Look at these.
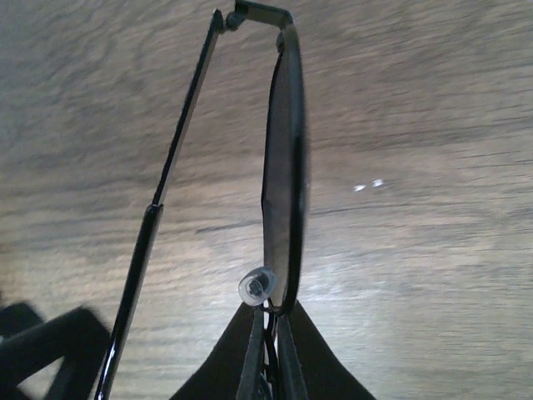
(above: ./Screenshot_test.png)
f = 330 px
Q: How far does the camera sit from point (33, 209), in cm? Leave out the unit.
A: 18.5
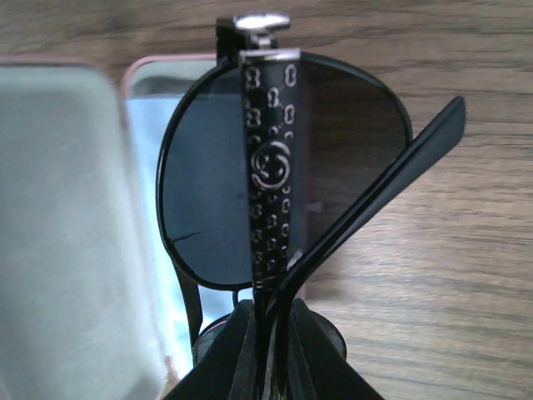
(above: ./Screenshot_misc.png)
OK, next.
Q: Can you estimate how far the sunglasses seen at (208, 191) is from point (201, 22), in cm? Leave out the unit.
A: 6.3
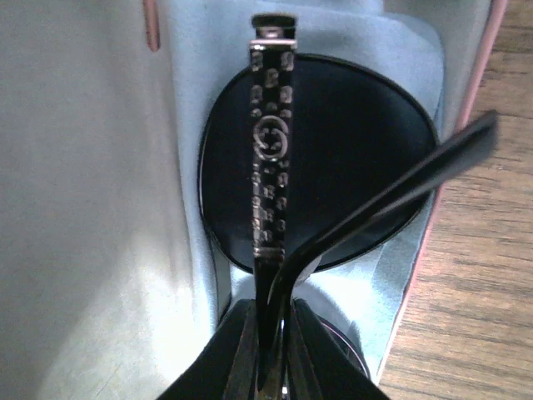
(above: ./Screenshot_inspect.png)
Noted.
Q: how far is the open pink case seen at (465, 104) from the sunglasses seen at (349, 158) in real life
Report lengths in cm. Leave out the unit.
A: 2.6
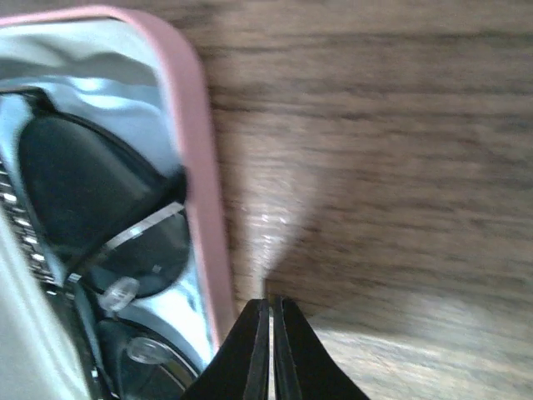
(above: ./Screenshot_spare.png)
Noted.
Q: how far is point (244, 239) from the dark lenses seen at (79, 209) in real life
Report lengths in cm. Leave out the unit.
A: 5.5
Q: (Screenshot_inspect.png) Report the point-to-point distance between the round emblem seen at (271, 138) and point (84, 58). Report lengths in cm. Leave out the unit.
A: 5.1
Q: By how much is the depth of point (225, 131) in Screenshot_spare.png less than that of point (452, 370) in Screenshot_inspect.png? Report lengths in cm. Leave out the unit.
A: 4.3
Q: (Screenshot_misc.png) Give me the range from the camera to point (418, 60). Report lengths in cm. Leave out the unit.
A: 11.0
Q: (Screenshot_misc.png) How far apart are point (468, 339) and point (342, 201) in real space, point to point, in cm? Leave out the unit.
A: 9.0
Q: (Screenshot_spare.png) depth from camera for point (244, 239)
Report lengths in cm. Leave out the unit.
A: 9.1
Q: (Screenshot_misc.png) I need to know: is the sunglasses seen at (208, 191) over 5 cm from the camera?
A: yes
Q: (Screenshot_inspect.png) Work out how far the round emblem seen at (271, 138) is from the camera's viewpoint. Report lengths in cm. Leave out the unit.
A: 6.1
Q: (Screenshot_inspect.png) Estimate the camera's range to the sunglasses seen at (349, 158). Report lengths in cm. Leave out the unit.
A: 7.8
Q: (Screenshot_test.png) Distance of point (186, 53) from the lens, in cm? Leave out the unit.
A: 14.6
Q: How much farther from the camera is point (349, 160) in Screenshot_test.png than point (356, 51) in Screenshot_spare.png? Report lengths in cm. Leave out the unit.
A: 8.0
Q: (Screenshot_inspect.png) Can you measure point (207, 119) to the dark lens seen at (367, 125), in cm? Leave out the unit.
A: 3.9
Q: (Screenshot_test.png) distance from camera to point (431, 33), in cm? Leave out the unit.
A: 12.5
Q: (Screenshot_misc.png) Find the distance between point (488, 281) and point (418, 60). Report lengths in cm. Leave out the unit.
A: 9.5
